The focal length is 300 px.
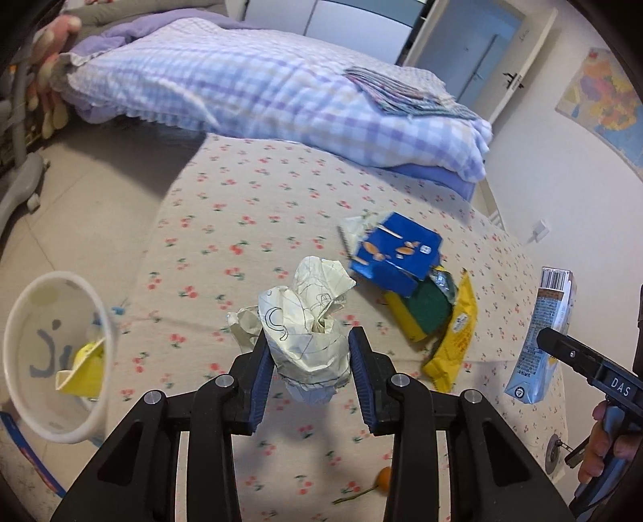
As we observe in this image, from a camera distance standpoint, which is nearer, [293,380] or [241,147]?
[293,380]

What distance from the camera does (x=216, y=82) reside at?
0.371m

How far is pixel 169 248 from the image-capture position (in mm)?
219

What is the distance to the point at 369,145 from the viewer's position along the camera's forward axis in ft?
1.115

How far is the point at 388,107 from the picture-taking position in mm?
310

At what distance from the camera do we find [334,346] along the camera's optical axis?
9.7 cm

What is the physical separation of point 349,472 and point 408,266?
0.624ft

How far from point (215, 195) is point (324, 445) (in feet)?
0.921

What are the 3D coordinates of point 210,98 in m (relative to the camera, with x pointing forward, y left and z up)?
(0.389, 0.215, 0.358)

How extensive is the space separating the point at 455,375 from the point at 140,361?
296 millimetres

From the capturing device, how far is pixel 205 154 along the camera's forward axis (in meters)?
0.309

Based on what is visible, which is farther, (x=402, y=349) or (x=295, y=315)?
(x=402, y=349)

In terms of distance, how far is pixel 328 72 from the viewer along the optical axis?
0.373m

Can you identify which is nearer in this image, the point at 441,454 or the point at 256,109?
the point at 441,454

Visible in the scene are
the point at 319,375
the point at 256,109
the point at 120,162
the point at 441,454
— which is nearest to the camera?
the point at 319,375

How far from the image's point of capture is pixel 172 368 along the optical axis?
161 millimetres

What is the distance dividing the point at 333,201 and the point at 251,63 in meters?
0.367

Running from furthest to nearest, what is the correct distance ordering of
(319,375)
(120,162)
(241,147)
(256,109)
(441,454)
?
(120,162)
(256,109)
(241,147)
(441,454)
(319,375)

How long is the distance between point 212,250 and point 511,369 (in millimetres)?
420

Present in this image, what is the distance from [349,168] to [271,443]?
36.9cm

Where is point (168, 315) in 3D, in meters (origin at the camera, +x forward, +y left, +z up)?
(0.183, 0.125, -0.038)

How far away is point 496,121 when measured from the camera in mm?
1496

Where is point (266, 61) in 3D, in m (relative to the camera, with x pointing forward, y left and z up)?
(0.355, 0.096, 0.419)
